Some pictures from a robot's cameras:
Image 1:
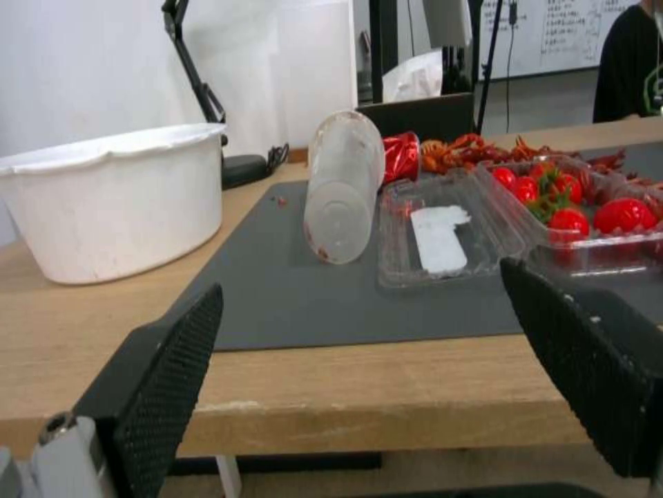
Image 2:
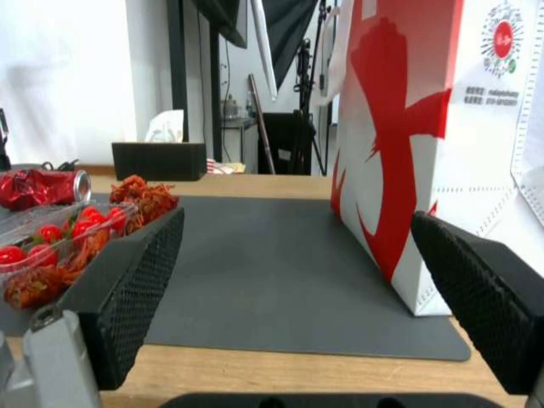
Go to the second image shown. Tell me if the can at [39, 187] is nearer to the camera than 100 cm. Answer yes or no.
Yes.

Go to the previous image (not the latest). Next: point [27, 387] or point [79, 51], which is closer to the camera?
point [27, 387]

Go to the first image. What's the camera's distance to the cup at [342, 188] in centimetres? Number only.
27.5

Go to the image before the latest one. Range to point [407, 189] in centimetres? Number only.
41.2

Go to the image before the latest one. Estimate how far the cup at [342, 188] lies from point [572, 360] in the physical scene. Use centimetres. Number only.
20.6

